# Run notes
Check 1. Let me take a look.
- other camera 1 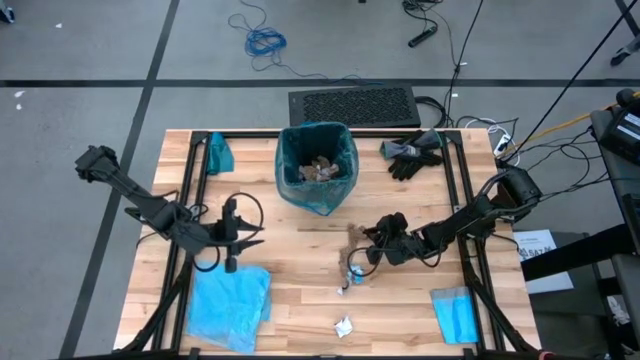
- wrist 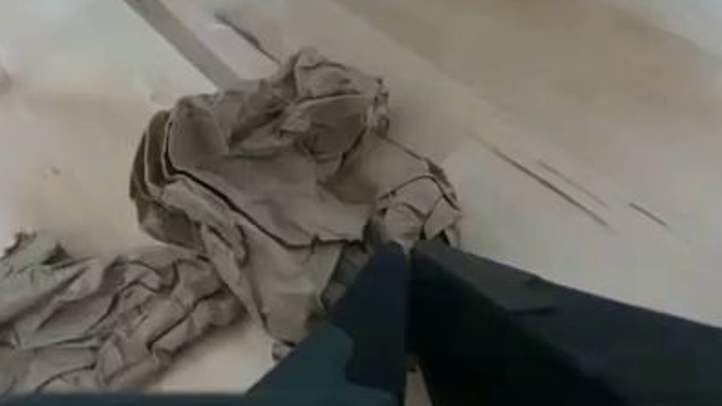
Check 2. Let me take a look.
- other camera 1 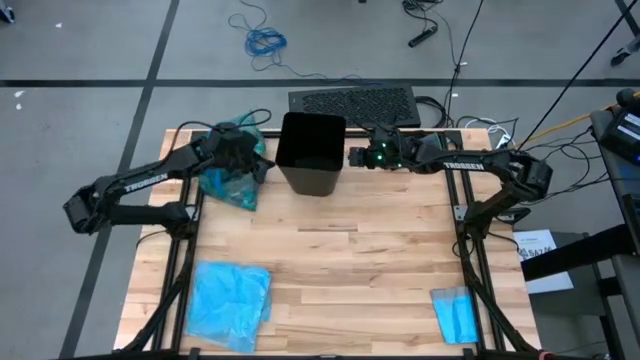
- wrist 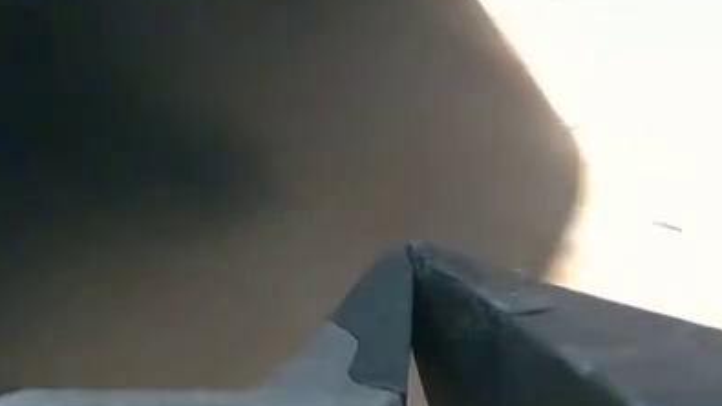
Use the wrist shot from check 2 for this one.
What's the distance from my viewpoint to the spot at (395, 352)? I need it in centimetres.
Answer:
It's roughly 6.6 centimeters from the lens.
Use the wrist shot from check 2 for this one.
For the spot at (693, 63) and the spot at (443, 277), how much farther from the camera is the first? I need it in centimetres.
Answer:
12.9 centimeters farther.
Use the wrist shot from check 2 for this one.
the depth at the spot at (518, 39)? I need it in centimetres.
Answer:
Approximately 26.4 centimeters.
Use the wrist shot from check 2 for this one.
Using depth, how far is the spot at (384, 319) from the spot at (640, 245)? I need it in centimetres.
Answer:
I get 16.9 centimeters.
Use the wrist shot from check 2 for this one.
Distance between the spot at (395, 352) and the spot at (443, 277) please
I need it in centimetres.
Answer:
Estimated: 2.1 centimeters.
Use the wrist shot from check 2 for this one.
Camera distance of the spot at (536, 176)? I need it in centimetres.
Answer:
The camera is 21.5 centimeters from the spot at (536, 176).
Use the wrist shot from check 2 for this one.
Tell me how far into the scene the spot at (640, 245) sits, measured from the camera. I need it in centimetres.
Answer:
It's 21.4 centimeters away.
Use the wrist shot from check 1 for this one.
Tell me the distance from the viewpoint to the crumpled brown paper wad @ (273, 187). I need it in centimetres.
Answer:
Around 12.9 centimeters.
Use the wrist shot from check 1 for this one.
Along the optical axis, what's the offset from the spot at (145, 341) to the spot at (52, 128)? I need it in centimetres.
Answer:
That's about 4.9 centimeters.
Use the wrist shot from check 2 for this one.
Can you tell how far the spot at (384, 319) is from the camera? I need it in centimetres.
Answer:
Roughly 7.5 centimeters from the viewpoint.
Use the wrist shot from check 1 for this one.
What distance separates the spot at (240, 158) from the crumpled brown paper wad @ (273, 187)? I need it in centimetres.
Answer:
About 1.1 centimeters.
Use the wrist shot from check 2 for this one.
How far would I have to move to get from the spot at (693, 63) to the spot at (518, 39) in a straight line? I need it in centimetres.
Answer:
Best guess: 7.5 centimeters.
